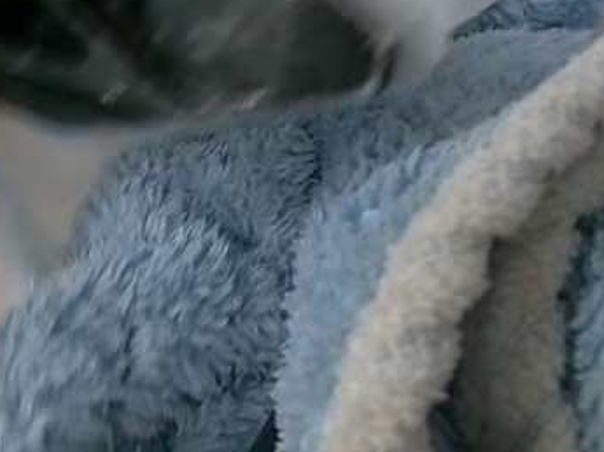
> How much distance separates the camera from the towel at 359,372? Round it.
6 cm
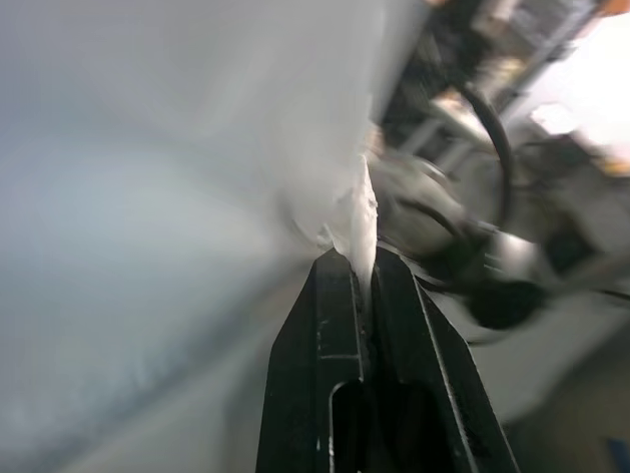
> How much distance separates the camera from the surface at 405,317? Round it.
7 cm
